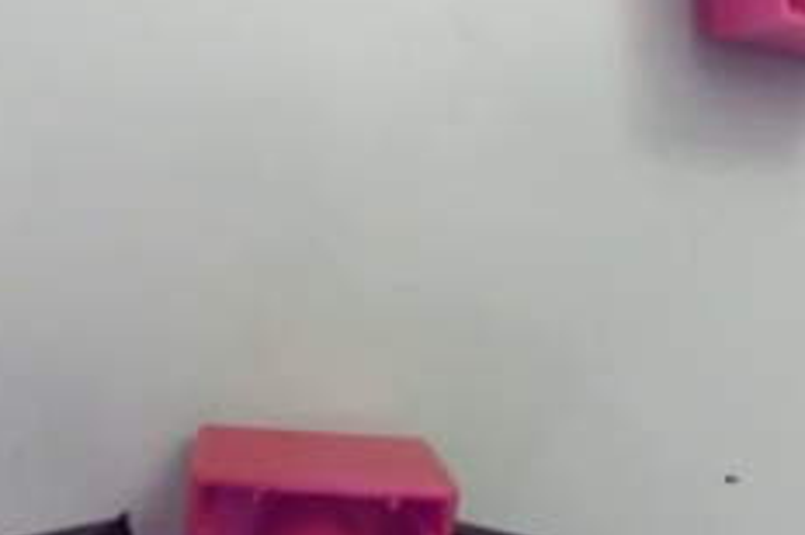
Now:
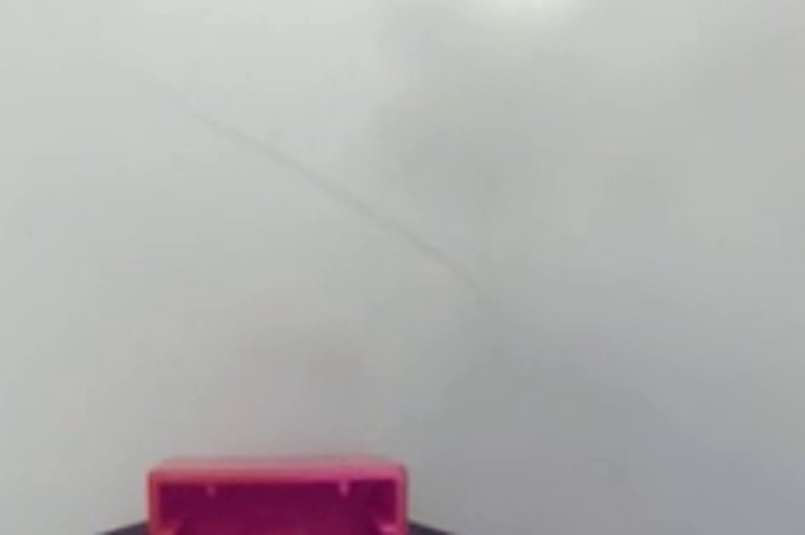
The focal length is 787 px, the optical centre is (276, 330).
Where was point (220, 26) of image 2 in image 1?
out of view
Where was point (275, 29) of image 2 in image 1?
out of view
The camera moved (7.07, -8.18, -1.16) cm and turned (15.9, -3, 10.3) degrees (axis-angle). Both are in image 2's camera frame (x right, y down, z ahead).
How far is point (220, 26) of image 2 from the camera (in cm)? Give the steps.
Match in image 1: out of view, so can't triangulate
Depth ≈ 13.2 cm
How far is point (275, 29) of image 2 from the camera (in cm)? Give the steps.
Match in image 1: out of view, so can't triangulate
Depth ≈ 13.1 cm
